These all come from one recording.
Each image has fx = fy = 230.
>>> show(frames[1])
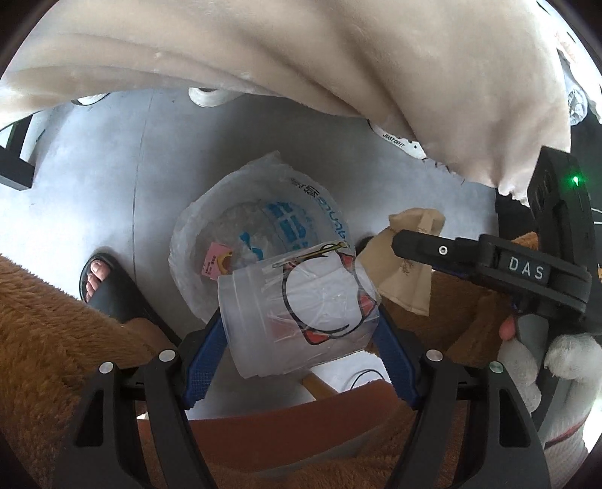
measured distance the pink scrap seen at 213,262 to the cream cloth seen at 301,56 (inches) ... 13.1
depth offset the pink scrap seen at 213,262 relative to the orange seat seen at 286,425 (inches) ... 4.5
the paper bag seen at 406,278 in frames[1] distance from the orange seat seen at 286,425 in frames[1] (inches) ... 10.2
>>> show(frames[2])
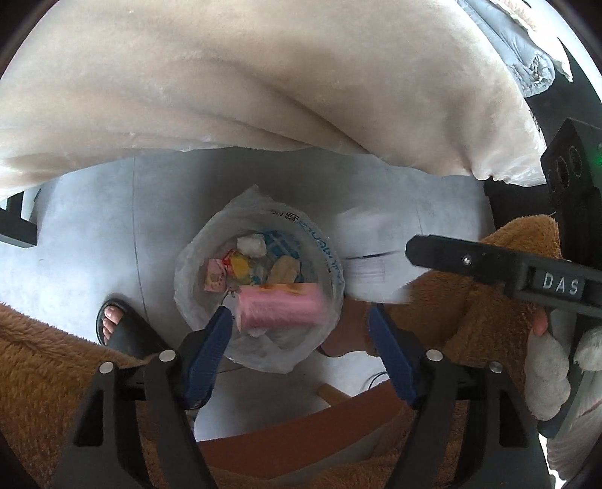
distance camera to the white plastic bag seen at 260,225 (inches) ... 15.9
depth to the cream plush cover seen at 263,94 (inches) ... 4.5
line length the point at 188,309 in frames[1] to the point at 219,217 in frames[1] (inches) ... 7.2
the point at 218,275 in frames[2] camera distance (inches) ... 15.9
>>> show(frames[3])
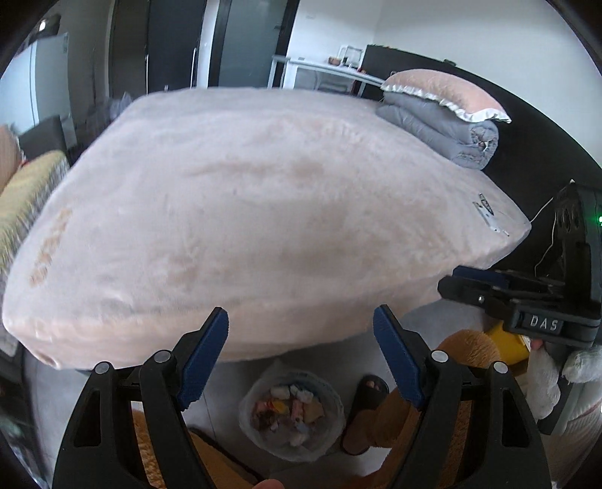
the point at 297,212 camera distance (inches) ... 16.4
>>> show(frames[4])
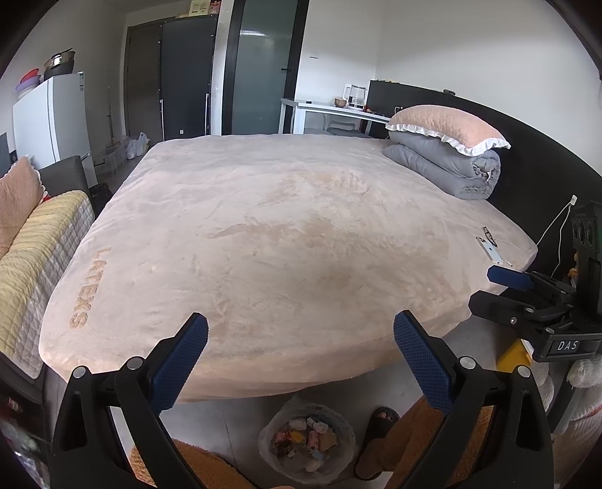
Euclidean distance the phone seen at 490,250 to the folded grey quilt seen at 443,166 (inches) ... 21.0
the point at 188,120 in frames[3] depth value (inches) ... 24.8
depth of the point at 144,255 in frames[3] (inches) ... 11.2
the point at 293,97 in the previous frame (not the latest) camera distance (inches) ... 40.9
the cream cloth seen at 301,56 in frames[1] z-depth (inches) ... 3.7
